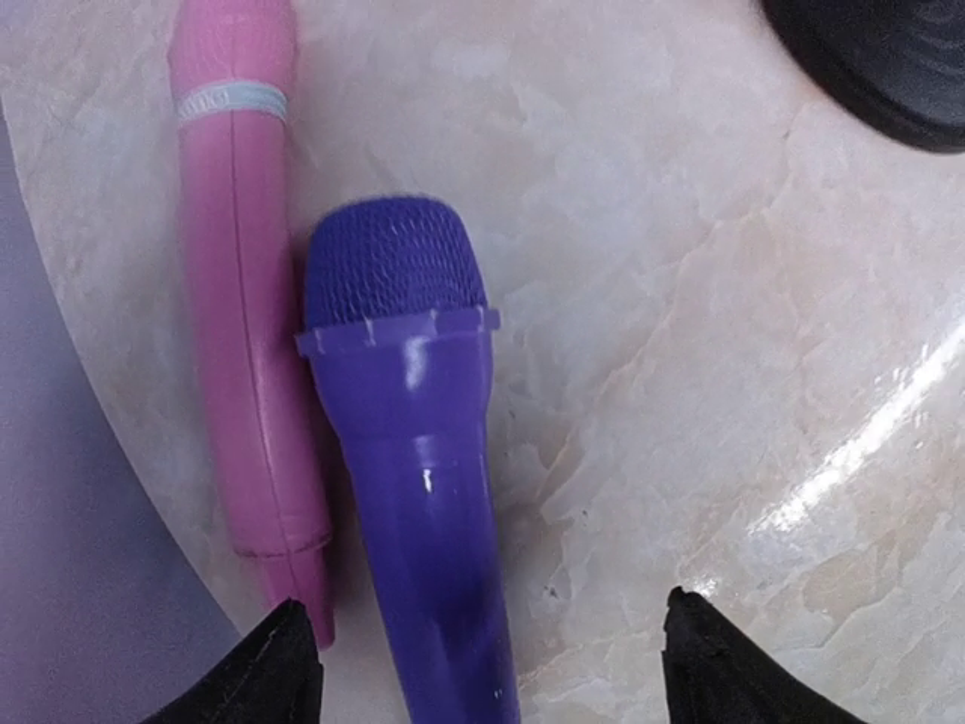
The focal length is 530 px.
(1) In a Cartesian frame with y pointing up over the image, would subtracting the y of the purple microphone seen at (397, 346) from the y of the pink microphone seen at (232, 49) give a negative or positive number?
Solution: Positive.
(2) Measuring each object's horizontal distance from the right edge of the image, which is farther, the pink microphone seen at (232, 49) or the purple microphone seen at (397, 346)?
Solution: The pink microphone.
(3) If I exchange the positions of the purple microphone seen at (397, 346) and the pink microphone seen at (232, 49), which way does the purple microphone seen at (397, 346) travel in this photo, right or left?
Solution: Left.
